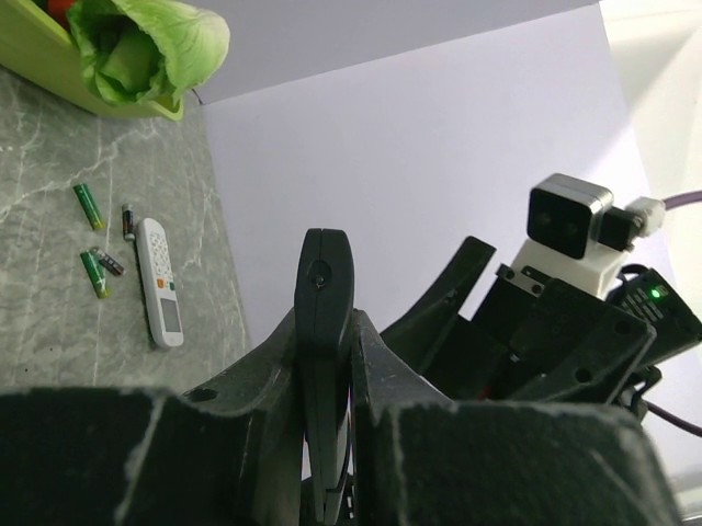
What is the true 3D distance from the spot at pixel 207,30 to the spot at pixel 262,390?
[A] 24.0 cm
[B] 43.3 cm
Answer:
[B] 43.3 cm
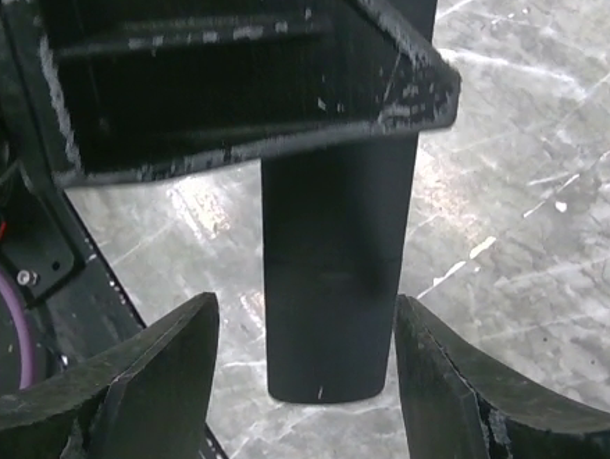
What is the true 3D distance from the spot at pixel 323,86 to the spot at pixel 229,171?
[A] 13.8 cm
[B] 26.8 cm
Answer:
[B] 26.8 cm
